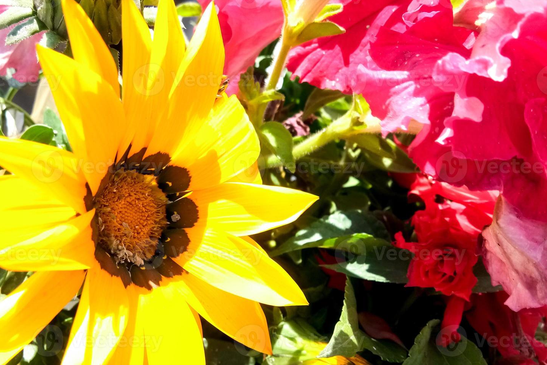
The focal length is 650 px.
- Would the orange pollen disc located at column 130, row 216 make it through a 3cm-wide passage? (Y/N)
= Y
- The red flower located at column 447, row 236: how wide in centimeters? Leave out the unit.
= 2.4
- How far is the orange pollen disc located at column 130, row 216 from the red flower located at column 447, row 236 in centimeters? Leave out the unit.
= 7.2
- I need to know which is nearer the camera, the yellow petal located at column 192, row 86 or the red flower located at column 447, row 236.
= yellow petal
